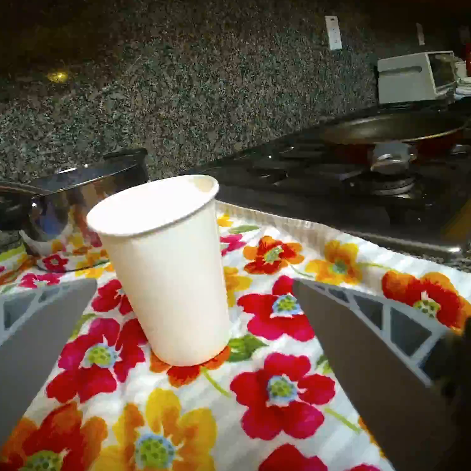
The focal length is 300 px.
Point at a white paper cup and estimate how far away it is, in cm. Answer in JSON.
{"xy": [158, 230], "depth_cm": 14.9}
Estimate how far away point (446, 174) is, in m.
0.307
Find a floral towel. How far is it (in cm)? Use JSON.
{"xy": [256, 427], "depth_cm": 13.9}
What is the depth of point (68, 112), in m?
0.574
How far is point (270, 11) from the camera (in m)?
0.802
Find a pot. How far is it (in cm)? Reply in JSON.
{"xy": [49, 208], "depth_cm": 33.3}
